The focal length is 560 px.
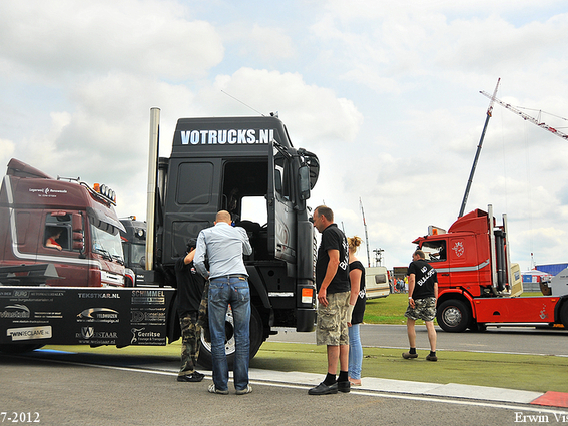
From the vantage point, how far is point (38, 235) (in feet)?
27.8

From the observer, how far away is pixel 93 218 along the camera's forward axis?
943 cm

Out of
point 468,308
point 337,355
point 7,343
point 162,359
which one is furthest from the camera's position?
point 468,308

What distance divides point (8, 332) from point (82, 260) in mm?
1659

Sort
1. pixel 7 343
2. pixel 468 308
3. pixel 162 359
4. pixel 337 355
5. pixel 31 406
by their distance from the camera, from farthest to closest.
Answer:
pixel 468 308 > pixel 162 359 > pixel 7 343 > pixel 337 355 > pixel 31 406

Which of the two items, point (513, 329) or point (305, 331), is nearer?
point (305, 331)

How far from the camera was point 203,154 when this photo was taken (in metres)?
7.74

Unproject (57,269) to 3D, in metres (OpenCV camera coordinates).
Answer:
(-3.38, 0.84, 8.29)

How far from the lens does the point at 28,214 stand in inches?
338

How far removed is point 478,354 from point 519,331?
7352 millimetres

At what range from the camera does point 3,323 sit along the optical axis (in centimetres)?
730

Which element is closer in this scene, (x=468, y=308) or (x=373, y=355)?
(x=373, y=355)

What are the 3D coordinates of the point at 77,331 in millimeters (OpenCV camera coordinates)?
(-2736, 1567, 7354)

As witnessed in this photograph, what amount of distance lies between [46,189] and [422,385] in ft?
21.1

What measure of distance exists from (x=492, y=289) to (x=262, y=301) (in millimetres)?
10137

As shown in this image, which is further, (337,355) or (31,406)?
(337,355)

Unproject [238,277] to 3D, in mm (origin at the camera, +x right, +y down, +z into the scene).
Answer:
(-471, 669, 5827)

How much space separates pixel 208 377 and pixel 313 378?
1.25m

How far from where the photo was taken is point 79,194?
9331 millimetres

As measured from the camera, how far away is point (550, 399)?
5296mm

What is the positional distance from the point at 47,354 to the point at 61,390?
398cm

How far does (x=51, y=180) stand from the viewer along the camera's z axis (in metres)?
9.03

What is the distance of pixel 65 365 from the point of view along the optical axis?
751cm
